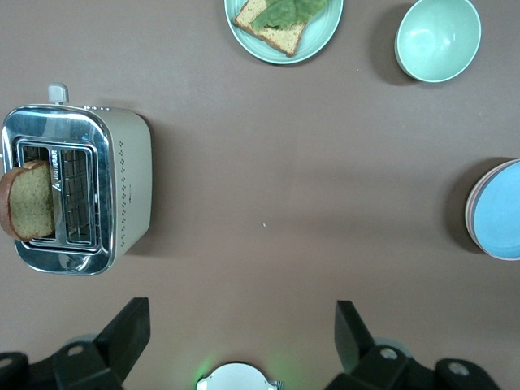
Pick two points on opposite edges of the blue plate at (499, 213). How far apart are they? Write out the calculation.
Real span ≈ 16.8 cm
Edge pixels: (492, 169), (492, 256)
Span in the image = 256 - 169 = 87 px
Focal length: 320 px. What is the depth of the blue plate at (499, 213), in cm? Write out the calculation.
Distance from the camera = focal length · real span / span in the image = 320 · 16.8 / 87 = 61.8 cm
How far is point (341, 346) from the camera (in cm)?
13.7
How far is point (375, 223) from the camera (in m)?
0.634
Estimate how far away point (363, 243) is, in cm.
64.4
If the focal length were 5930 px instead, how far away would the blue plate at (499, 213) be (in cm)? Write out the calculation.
Distance from the camera = focal length · real span / span in the image = 5930 · 16.8 / 87 = 1145.1 cm
